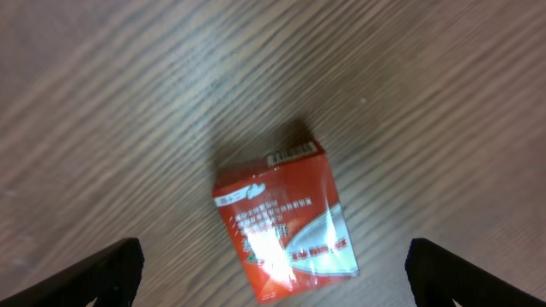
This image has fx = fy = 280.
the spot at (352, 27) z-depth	6.8 in.
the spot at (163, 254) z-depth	8.0 in.
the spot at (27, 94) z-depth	6.8 in.
